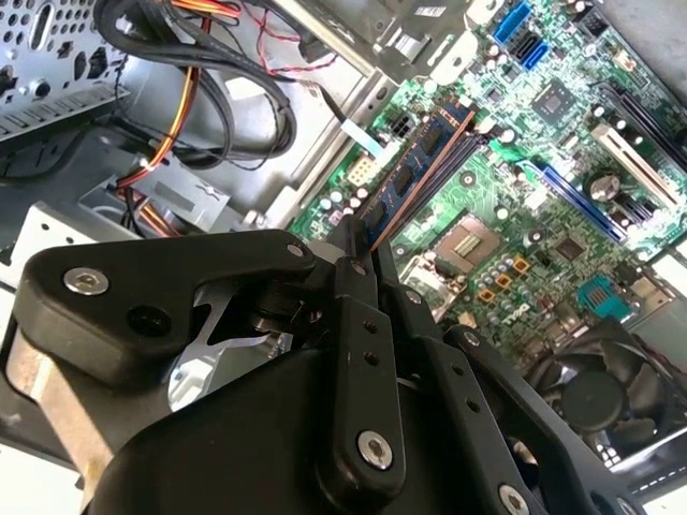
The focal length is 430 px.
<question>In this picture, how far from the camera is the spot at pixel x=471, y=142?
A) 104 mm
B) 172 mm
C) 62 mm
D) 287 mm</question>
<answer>D) 287 mm</answer>
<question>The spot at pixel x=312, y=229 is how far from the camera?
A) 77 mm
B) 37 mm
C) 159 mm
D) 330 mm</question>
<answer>D) 330 mm</answer>
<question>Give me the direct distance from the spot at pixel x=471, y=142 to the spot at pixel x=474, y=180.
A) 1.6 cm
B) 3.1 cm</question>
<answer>B) 3.1 cm</answer>
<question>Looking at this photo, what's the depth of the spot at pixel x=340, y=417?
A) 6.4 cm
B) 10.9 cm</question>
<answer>A) 6.4 cm</answer>
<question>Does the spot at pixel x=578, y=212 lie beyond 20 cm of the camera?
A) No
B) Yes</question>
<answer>B) Yes</answer>
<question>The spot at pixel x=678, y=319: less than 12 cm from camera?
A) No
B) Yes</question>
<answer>A) No</answer>
